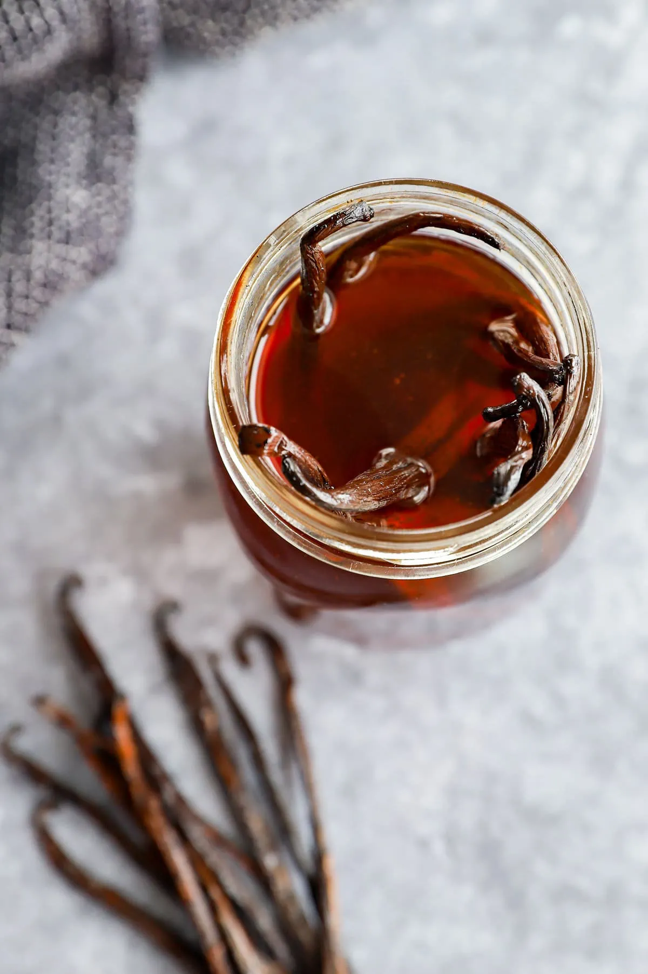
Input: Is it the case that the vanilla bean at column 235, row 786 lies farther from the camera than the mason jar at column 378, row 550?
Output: yes
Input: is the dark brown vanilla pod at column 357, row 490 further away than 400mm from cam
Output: no
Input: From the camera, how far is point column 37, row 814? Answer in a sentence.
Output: Point column 37, row 814 lies at roughly 406mm from the camera.
